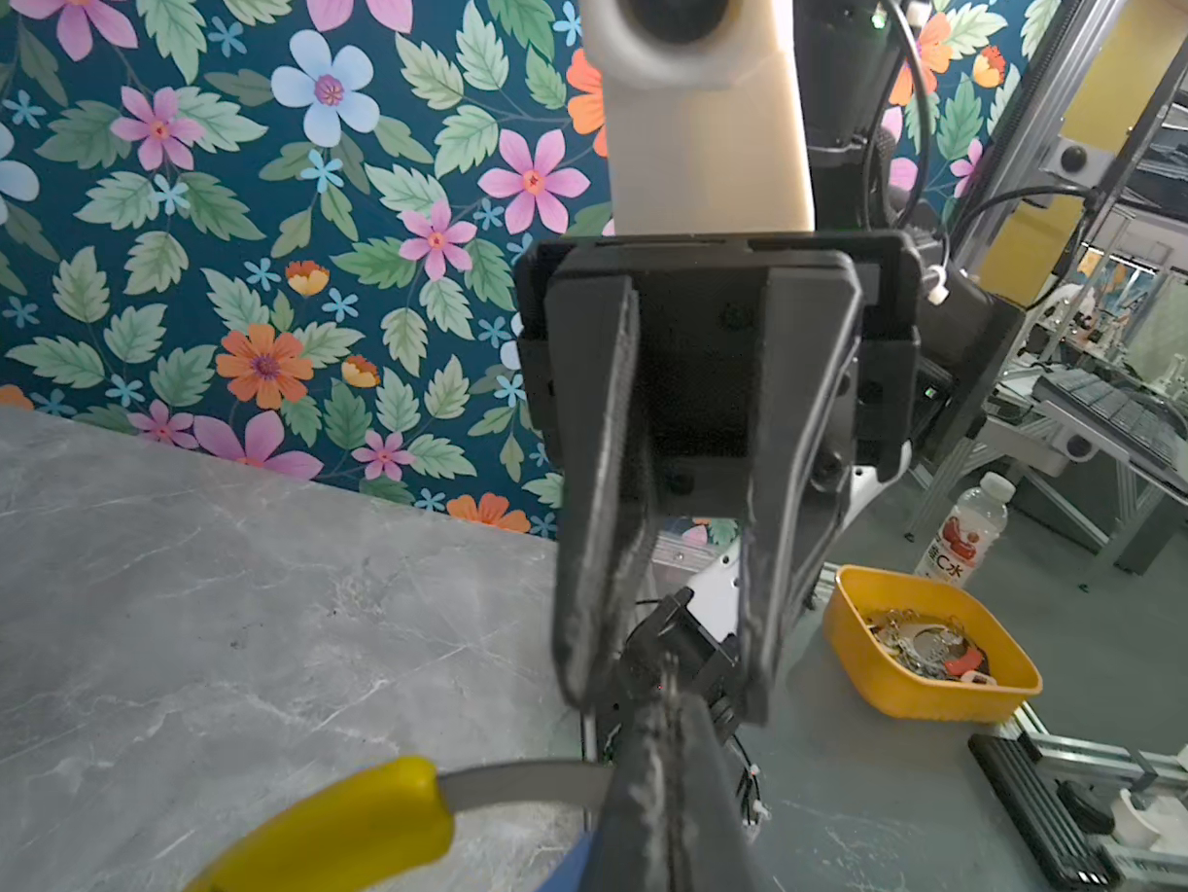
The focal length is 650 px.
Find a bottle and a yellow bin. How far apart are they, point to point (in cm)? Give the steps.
Bottle: at (974, 523), depth ≈ 89.4 cm
Yellow bin: at (916, 698), depth ≈ 67.9 cm
Difference across the image ≈ 20.0 cm
Depth difference = 89.4 − 67.9 = 21.5 cm
Distance = √(difference across the image² + depth difference²) = √(20.0² + 21.5²) = 29.4 cm
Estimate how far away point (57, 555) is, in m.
0.48
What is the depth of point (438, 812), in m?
0.12
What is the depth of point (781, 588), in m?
0.11
